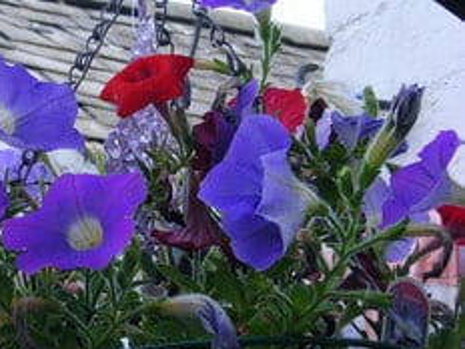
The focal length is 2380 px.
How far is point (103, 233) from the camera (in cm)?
116.7
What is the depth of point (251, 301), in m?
1.208
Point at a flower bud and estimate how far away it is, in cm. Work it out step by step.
Pixel: (391, 131)
Endpoints: (361, 187), (417, 85)
Apparent size = sqrt((417 - 361)^2 + (187 - 85)^2) = 116 px
Real size: about 5.9 cm
Distance = focal length * real size / apparent size = 2380 * 5.9 / 116 = 121.1 cm
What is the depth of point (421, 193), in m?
1.203
